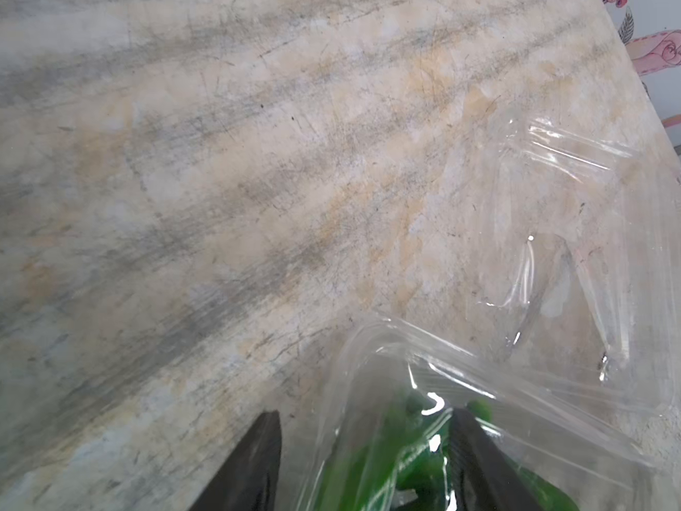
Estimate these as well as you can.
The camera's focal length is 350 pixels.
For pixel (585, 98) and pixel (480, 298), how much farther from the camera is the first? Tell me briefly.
Something like 9.5 cm.

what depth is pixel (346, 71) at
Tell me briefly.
Maybe 19.8 cm.

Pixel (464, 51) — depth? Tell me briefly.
About 24.6 cm from the camera.

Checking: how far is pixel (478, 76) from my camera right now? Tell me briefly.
Maybe 24.7 cm.

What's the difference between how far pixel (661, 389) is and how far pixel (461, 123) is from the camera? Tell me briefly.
Close to 5.1 cm.

